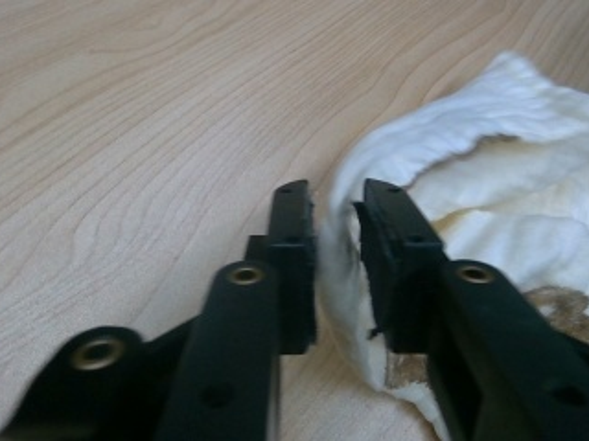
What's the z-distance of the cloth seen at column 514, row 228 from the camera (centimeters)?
Looks like 14.2 cm.
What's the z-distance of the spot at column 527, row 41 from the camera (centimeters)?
Looks like 24.9 cm.
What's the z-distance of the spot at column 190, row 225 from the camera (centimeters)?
Looks like 15.9 cm.
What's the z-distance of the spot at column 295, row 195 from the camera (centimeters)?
Looks like 10.2 cm.
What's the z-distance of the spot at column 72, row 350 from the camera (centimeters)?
Looks like 6.1 cm.
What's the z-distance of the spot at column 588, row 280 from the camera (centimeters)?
Looks like 12.5 cm.
